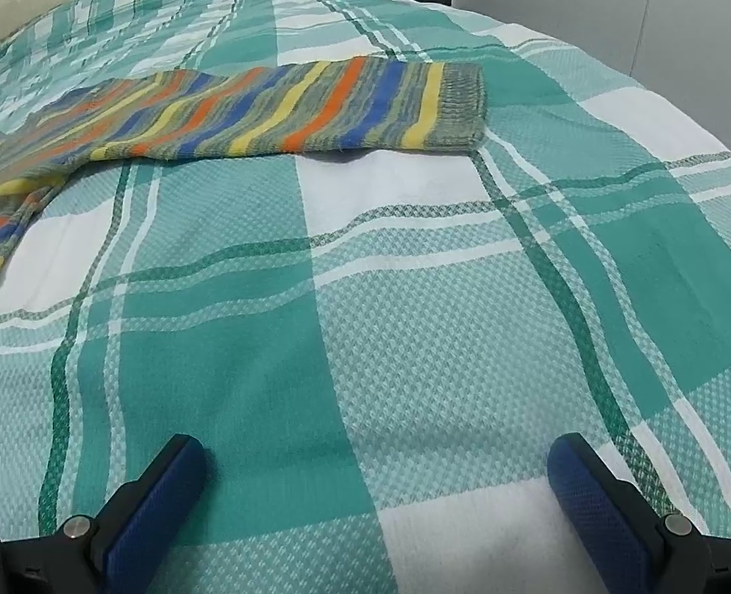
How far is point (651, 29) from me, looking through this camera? I'd say 583 mm.
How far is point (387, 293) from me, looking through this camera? I'd say 111 mm.
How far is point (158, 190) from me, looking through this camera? I'd say 159 mm.
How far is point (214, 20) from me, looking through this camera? I'd say 558 mm.
